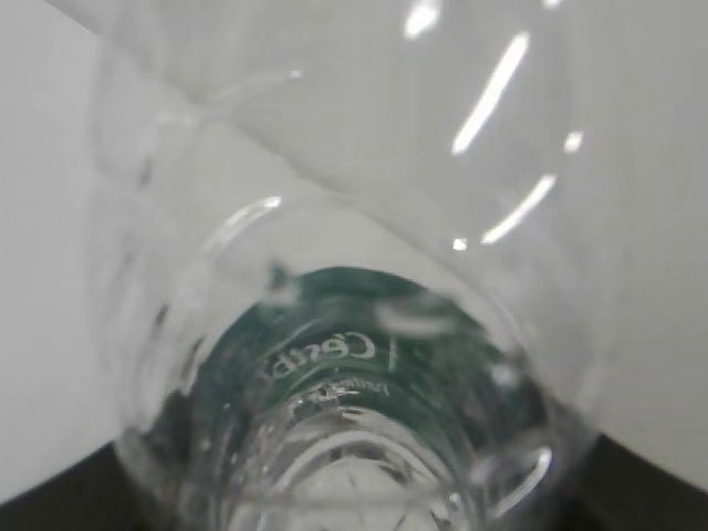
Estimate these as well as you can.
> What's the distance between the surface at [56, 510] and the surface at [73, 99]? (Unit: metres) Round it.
Approximately 0.46m.
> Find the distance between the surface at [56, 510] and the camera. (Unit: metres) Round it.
Approximately 0.06m.
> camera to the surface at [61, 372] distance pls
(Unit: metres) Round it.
Approximately 0.31m.
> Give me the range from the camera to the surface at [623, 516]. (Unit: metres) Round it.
Approximately 0.06m.
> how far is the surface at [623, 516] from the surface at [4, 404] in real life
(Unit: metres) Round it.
Approximately 0.31m.
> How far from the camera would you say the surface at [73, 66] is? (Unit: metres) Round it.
Approximately 0.48m.
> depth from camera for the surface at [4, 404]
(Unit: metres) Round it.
Approximately 0.28m.
